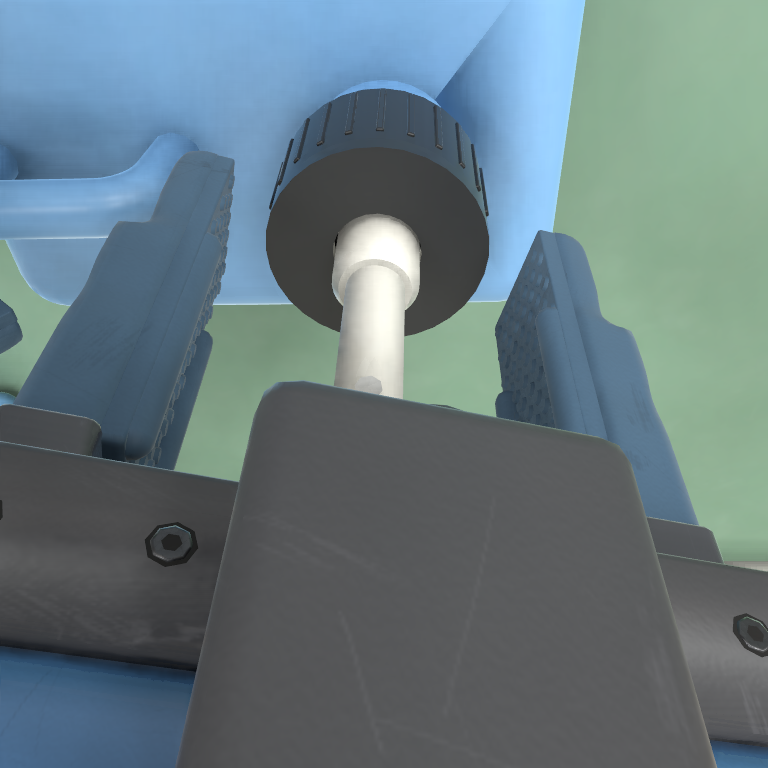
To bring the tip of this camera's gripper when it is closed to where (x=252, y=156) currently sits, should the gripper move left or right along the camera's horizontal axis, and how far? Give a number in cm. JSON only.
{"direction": "left", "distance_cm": 3.3}

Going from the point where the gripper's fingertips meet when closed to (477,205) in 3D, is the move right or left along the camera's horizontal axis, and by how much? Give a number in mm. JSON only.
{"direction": "right", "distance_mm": 21}

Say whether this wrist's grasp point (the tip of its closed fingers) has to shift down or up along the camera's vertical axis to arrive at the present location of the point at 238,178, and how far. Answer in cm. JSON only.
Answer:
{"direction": "up", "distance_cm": 2.7}

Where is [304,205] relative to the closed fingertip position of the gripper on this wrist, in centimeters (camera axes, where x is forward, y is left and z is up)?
(-0.8, 1.5, 0.8)

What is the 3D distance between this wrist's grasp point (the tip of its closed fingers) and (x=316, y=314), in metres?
0.022

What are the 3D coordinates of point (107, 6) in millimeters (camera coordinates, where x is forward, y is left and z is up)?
(166, 64, 87)

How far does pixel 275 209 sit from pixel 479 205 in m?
0.042

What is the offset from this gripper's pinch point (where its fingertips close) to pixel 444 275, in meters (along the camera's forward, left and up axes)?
(0.003, -0.015, -0.005)

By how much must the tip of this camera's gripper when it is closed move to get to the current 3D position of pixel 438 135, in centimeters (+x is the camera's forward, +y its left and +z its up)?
(-0.8, -1.3, 2.2)

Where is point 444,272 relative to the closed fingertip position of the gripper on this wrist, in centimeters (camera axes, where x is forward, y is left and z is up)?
(0.2, -1.5, -0.5)

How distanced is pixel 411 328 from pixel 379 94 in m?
0.052

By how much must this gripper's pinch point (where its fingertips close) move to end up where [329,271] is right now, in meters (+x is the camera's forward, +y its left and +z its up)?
(0.003, 0.010, -0.004)

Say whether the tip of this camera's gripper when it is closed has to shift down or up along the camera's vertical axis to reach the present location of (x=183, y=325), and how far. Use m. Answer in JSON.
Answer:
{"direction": "down", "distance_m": 0.020}

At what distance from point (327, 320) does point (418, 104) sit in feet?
0.170

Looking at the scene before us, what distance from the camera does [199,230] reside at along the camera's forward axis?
12.2cm

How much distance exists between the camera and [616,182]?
37.8cm

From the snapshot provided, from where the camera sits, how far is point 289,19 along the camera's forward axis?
0.548ft

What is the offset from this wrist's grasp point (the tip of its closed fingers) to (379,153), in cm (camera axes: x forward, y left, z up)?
(-1.6, -0.1, 1.6)

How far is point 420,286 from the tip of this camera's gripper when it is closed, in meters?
0.013

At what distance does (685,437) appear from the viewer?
0.510 m
